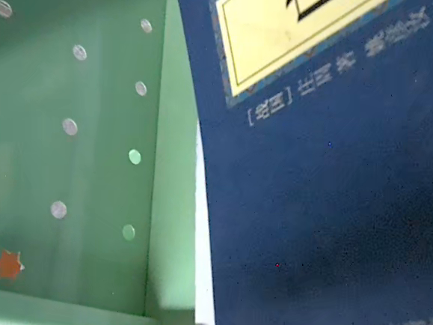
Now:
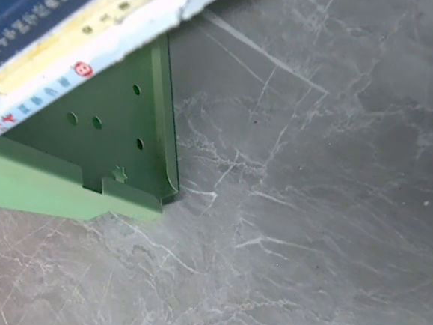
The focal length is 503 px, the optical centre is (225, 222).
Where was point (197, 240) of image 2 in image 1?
out of view
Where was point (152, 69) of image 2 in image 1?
hidden
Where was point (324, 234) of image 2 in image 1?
out of view
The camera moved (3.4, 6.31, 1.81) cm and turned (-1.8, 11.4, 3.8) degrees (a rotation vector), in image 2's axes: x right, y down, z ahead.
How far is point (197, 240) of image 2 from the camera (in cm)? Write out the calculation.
In image 1: out of view, so can't triangulate
Depth by eye ≈ 25.2 cm
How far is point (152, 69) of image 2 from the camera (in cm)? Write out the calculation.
In image 1: hidden, so can't triangulate
Depth by eye ≈ 28.8 cm
